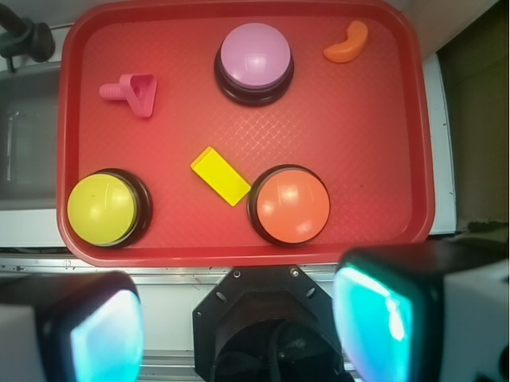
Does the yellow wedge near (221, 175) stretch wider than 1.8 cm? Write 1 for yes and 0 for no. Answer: 1
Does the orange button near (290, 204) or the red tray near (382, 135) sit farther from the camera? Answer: The red tray
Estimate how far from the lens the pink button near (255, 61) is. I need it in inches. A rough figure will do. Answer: Roughly 10 in
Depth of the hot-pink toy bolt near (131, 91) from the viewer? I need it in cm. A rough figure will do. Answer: Roughly 27 cm
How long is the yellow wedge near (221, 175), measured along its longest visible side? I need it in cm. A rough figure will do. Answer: Roughly 7 cm
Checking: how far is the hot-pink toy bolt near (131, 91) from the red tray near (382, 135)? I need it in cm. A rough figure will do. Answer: Roughly 29 cm
